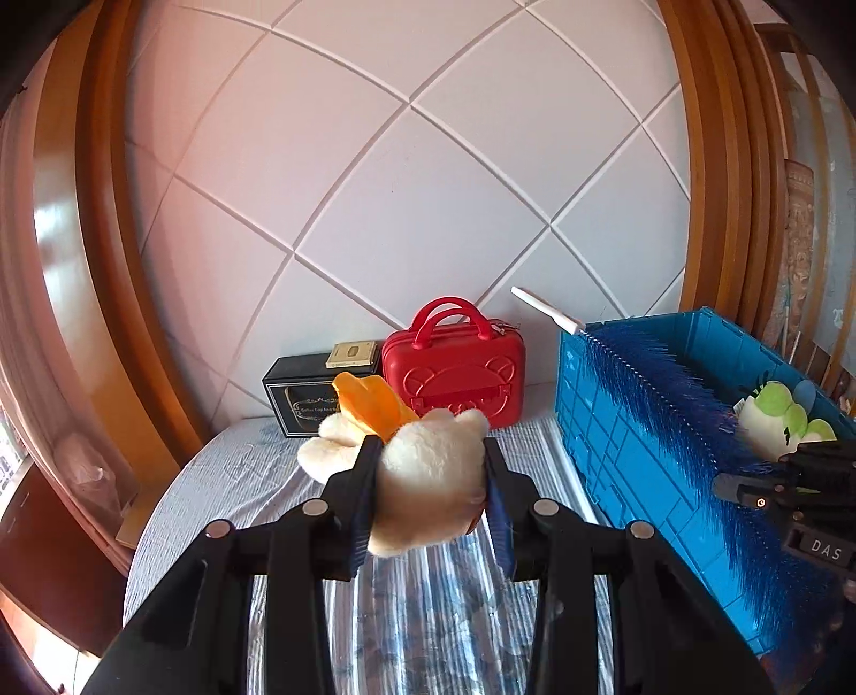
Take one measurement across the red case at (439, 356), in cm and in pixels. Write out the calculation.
True size ≈ 29.2 cm
Edges: (383, 348), (524, 370)
Apparent size = √((524 - 383)² + (370 - 348)²) = 143 px
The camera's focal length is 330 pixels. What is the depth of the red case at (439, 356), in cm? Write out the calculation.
Depth = focal length · true size / apparent size = 330 · 29.2 / 143 = 67.4 cm
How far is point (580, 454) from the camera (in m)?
0.500
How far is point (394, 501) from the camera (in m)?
0.093
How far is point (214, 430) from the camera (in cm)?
90.0
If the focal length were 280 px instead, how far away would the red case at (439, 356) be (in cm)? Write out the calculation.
Depth = focal length · true size / apparent size = 280 · 29.2 / 143 = 57.2 cm
